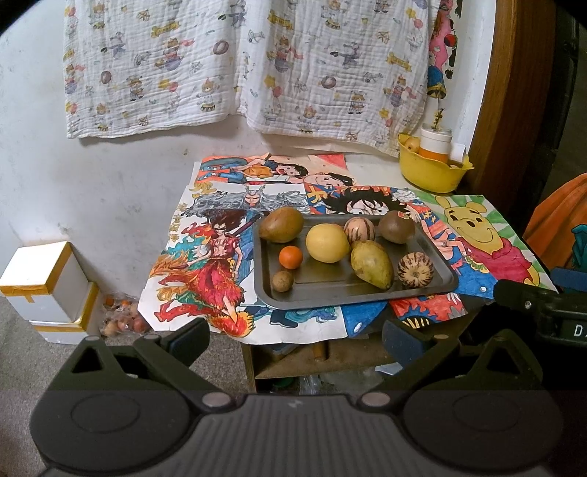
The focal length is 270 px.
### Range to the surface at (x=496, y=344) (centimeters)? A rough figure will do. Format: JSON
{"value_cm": 7}

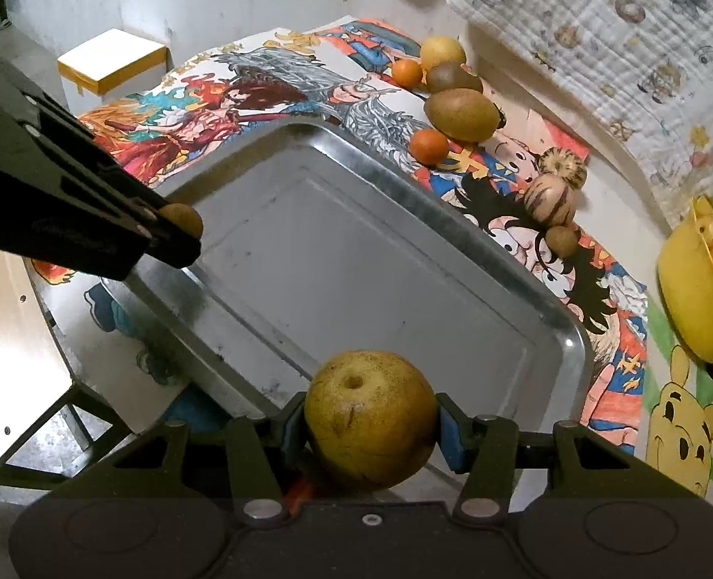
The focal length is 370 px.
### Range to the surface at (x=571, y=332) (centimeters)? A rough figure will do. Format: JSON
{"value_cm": 25}

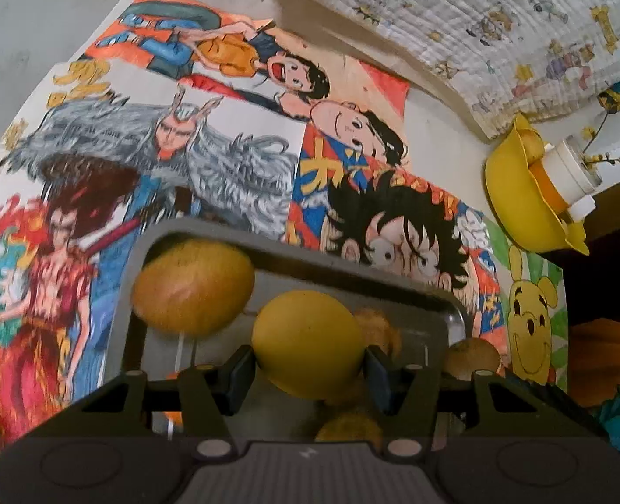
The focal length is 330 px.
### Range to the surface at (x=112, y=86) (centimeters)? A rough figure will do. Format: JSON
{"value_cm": 21}

